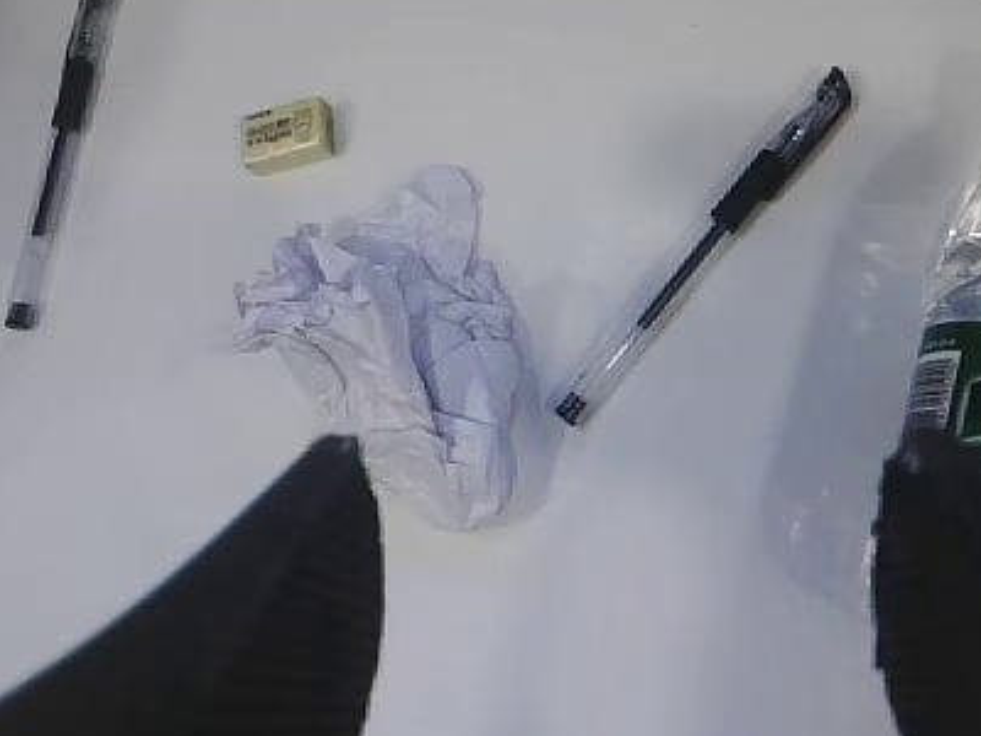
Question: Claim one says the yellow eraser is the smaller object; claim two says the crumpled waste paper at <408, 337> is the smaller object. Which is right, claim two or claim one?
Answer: Claim one

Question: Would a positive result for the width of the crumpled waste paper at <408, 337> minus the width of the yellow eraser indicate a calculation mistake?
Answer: No

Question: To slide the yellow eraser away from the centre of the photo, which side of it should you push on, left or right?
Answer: Right

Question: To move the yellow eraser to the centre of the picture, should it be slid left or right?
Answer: Right

